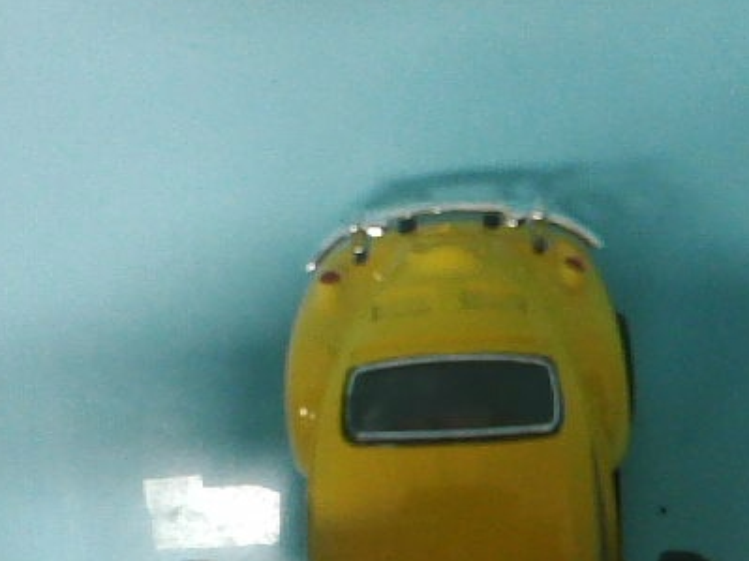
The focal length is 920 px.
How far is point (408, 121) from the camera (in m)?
0.132
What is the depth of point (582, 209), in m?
0.132
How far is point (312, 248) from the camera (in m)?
0.137
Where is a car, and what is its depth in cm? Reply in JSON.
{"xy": [458, 361], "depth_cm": 10.6}
